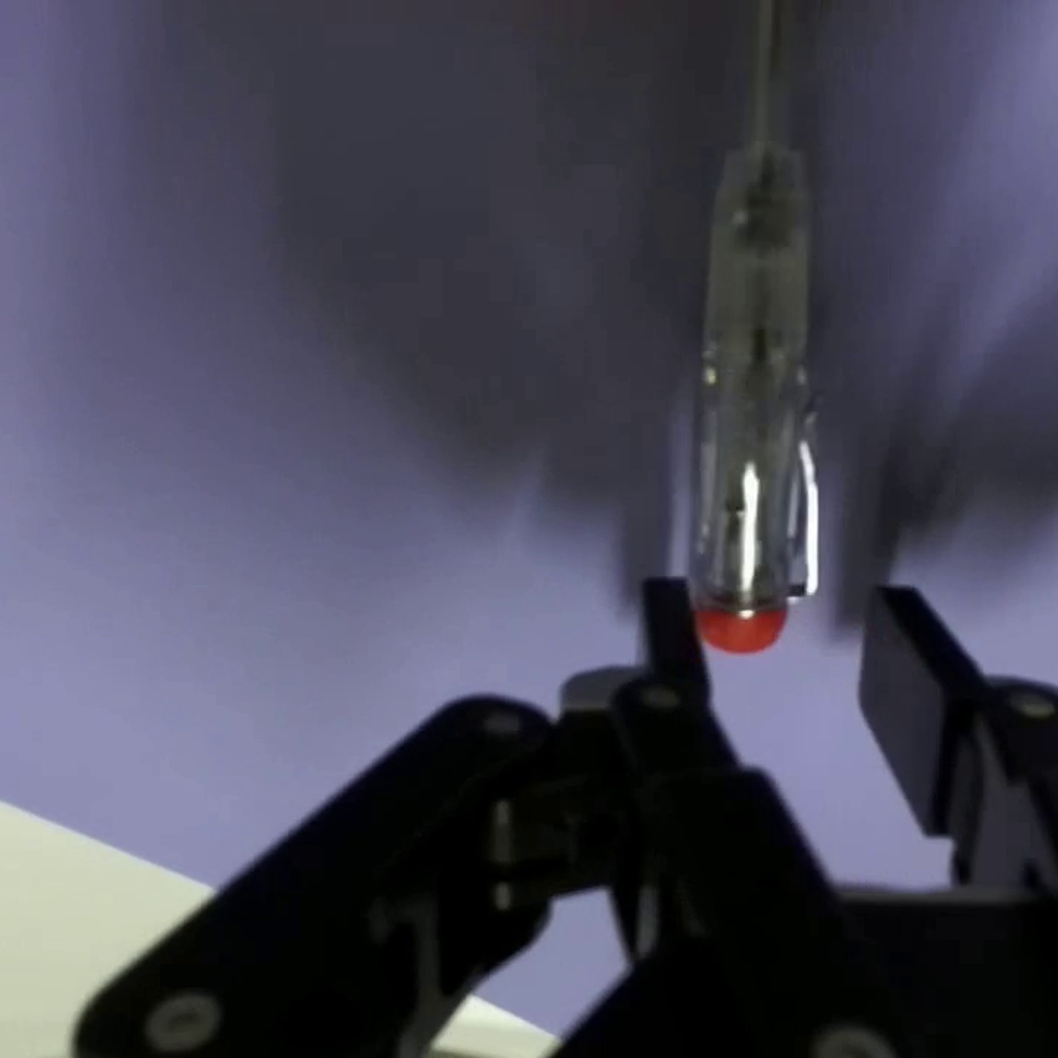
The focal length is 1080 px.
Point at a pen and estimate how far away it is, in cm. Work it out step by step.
Location: (754, 368)
Opposite edges: (703, 326), (808, 326)
Size in the image = 808 - 703 = 105 px
Actual size ≈ 1.6 cm
Distance from the camera = focal length * actual size / size in the image = 1080 * 1.6 / 105 = 16.5 cm
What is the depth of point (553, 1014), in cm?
23.0
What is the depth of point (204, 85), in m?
0.15
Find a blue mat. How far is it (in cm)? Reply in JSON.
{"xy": [332, 617], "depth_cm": 19.2}
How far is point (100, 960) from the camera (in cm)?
23.1
